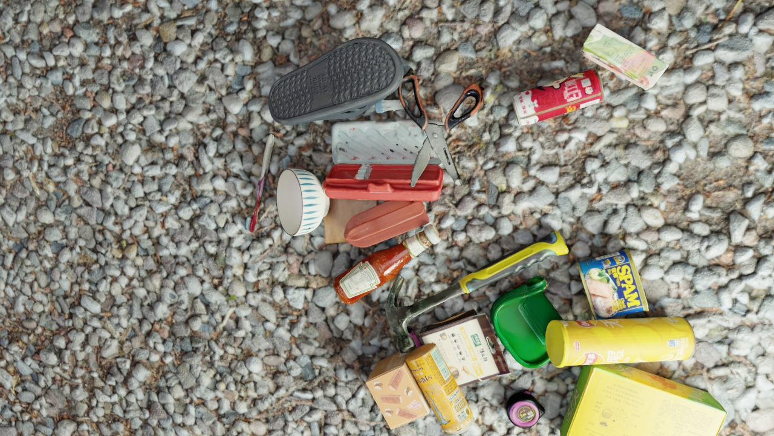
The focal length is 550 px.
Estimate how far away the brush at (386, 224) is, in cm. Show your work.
Opposite edges: (343, 236), (424, 205)
Actual size across the line of sight ≈ 14.7 cm
Size in the image = √((424 - 343)² + (236 - 205)²) = 87 px
Depth = focal length · actual size / size in the image = 550 · 14.7 / 87 = 92.9 cm
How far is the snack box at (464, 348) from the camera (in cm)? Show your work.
Opposite edges: (450, 317), (475, 382)
Actual size across the line of sight ≈ 12.0 cm
Size in the image = √((475 - 450)² + (382 - 317)²) = 70 px
Depth = focal length · actual size / size in the image = 550 · 12.0 / 70 = 94.3 cm
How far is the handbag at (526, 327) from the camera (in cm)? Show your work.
Opposite edges: (513, 289), (545, 364)
Actual size across the line of sight ≈ 13.5 cm
Size in the image = √((545 - 513)² + (364 - 289)²) = 82 px
Depth = focal length · actual size / size in the image = 550 · 13.5 / 82 = 90.5 cm
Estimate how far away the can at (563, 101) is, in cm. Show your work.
Opposite edges: (515, 112), (601, 84)
Actual size across the line of sight ≈ 14.2 cm
Size in the image = √((601 - 515)² + (112 - 84)²) = 90 px
Depth = focal length · actual size / size in the image = 550 · 14.2 / 90 = 86.8 cm
